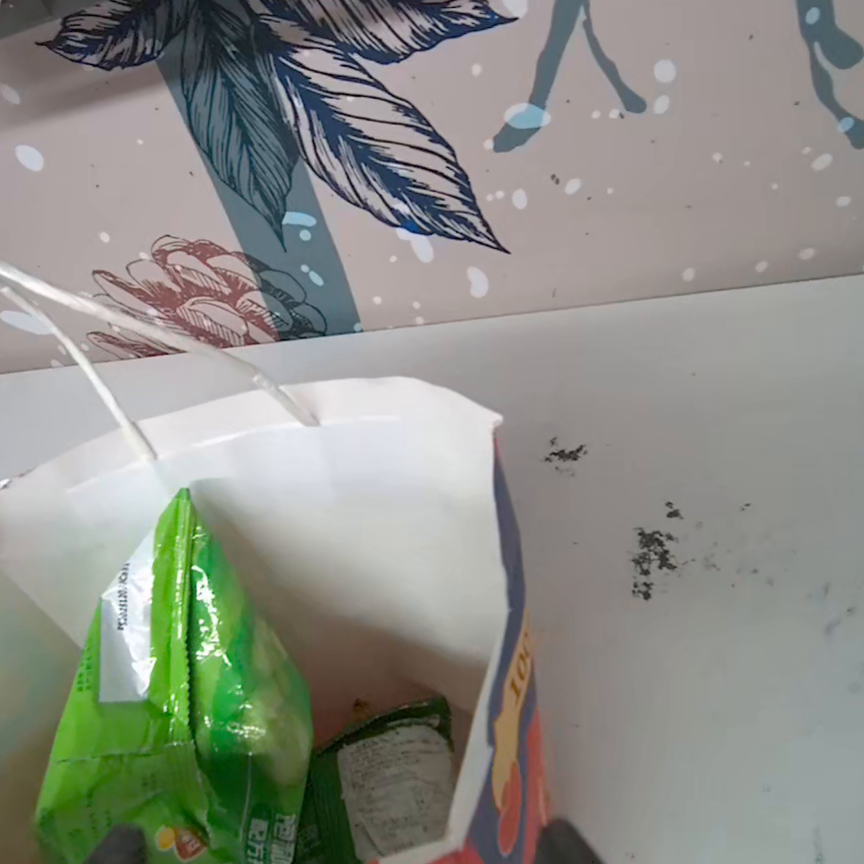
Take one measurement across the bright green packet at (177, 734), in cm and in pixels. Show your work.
True size ≈ 9.0 cm
Edge pixels: (68, 702), (306, 772)
Size in the image = sqrt((306 - 68)^2 + (772 - 702)^2) = 248 px
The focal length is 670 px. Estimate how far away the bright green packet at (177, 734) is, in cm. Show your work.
Depth = focal length * true size / size in the image = 670 * 9.0 / 248 = 24.3 cm
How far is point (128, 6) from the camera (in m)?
0.47
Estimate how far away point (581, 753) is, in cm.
37.3
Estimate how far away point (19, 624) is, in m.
0.27
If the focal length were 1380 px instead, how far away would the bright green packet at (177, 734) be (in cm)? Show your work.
Depth = focal length * true size / size in the image = 1380 * 9.0 / 248 = 50.1 cm
